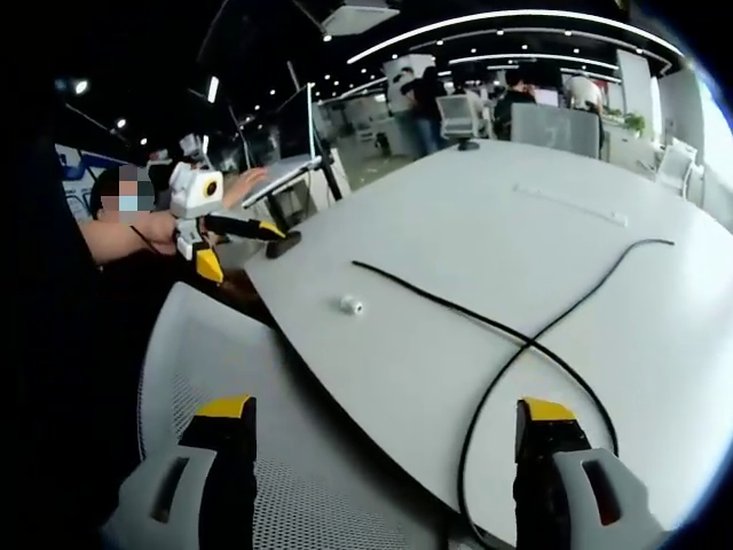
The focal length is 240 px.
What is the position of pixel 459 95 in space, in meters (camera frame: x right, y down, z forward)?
(0.927, -2.146, 2.018)

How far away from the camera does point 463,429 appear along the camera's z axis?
7.27 inches

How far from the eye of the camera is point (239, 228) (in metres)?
0.309

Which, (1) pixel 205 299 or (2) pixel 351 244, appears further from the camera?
(2) pixel 351 244

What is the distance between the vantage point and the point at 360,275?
1.308ft

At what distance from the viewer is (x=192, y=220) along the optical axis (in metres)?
0.261

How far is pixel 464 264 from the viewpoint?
351 millimetres

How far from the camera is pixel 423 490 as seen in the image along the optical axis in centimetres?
15.8

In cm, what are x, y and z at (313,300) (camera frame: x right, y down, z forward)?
(-10.5, 2.6, 38.5)

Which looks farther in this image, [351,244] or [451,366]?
[351,244]

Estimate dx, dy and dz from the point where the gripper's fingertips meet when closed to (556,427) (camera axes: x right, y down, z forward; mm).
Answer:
(66, -6, -62)

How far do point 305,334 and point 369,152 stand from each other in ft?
15.730

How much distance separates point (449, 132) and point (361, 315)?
9.689ft

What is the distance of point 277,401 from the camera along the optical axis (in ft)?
0.806

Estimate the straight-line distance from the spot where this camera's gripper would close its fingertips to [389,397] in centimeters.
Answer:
11.9

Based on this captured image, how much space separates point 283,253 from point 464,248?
0.405 m

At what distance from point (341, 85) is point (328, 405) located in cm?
611.2

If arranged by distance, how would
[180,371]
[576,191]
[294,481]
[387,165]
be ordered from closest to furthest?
[294,481] < [180,371] < [576,191] < [387,165]

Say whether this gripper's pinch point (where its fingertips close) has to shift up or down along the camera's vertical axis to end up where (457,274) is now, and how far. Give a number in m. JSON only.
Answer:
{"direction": "up", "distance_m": 0.077}

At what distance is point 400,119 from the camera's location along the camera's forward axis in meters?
2.992

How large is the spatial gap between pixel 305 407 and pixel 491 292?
274 millimetres

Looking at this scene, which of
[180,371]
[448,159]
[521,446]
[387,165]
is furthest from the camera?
[387,165]

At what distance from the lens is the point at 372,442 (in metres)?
0.204

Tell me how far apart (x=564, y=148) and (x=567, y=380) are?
106.6cm

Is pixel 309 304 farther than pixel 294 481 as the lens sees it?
Yes

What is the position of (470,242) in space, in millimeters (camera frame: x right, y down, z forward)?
(156, -72, 387)

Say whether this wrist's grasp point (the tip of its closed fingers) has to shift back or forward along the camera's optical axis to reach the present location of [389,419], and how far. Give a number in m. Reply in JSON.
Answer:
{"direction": "forward", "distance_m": 0.086}
